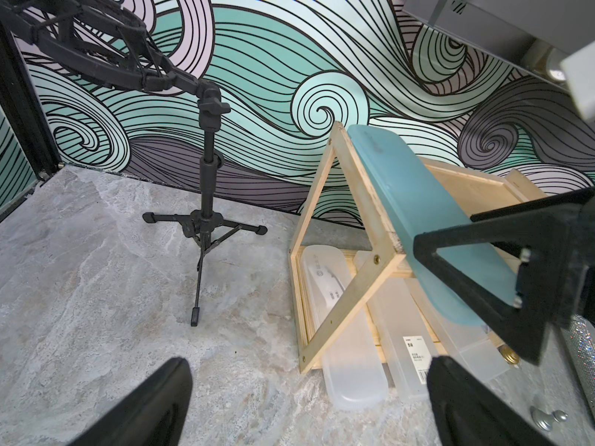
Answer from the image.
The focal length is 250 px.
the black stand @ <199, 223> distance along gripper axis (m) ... 0.237
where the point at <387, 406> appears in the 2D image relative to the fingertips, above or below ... below
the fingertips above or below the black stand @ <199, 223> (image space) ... below
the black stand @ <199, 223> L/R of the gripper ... left
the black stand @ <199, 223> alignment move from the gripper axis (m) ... left: 0.147 / down: 0.059
